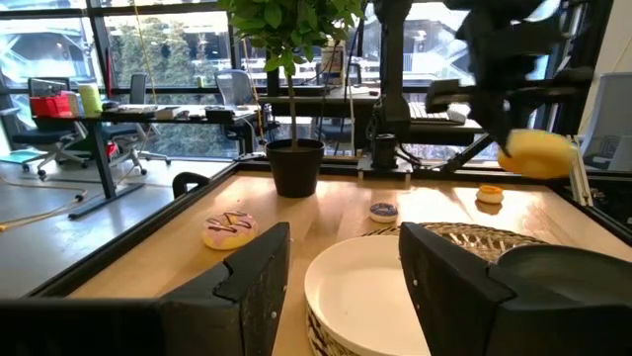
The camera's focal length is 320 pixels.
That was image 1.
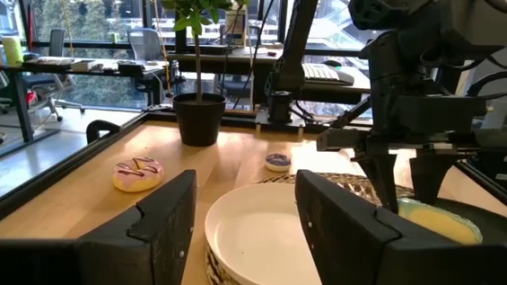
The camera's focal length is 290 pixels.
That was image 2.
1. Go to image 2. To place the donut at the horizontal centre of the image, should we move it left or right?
right
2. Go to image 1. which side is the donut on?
right
